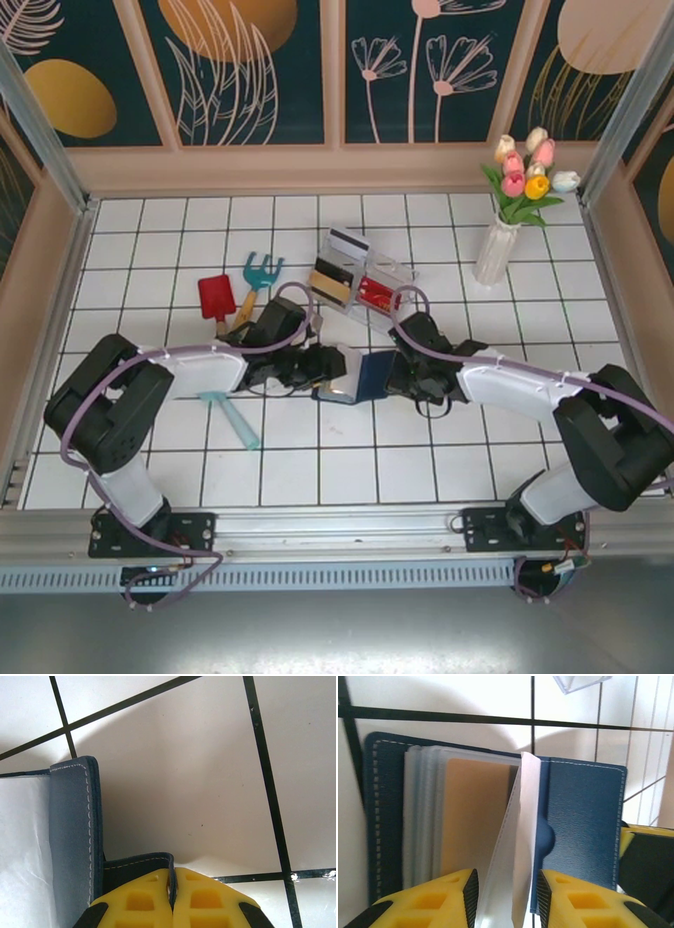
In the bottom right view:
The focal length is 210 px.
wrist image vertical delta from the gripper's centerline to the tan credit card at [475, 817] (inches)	up: 0.8
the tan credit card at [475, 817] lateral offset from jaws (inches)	left: 0.6
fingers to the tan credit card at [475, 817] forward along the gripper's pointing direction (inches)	0.9
